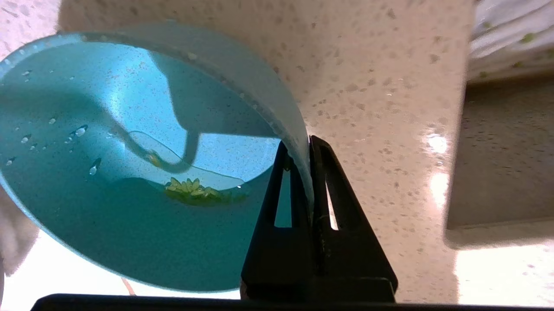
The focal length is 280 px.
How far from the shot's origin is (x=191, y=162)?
0.606 feet

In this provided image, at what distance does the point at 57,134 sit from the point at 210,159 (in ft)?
0.267

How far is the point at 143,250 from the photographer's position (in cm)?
16.4

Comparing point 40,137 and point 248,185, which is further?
point 248,185

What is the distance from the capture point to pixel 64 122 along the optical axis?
139 mm

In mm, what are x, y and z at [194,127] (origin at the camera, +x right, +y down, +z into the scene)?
(-51, -17, 172)

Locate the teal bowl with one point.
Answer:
(130, 172)

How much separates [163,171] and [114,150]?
0.031m

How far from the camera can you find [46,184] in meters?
0.140

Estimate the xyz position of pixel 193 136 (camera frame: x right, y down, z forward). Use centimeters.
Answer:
(-5.3, -1.2, 17.6)

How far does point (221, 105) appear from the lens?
15.9cm

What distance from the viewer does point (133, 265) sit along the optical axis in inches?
6.22

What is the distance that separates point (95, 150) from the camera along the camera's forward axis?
0.159 metres

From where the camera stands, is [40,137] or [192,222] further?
[192,222]

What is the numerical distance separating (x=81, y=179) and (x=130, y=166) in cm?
2.7

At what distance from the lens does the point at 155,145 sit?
17.6 cm

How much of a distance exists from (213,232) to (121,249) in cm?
5.3
